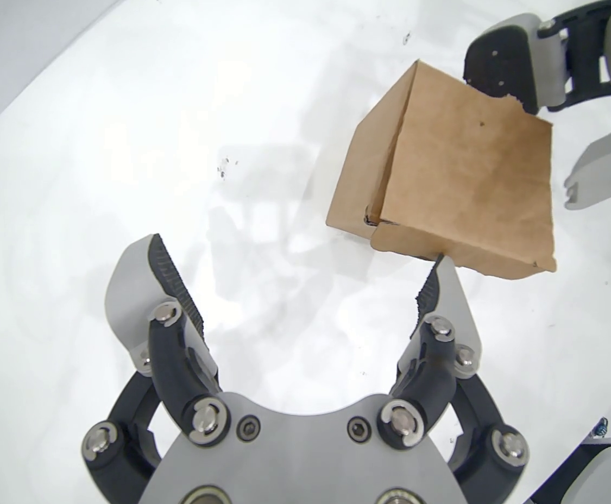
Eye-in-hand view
**Which has more distance from the camera: the carton at (470, 181) or point (402, 322)?**
Point (402, 322).

**Out of point (149, 57) and point (462, 118), which one is the farther away?**
Point (149, 57).

**Can you tell how far point (402, 54) is from the camera? No need to be exact.**
Approx. 194 mm.

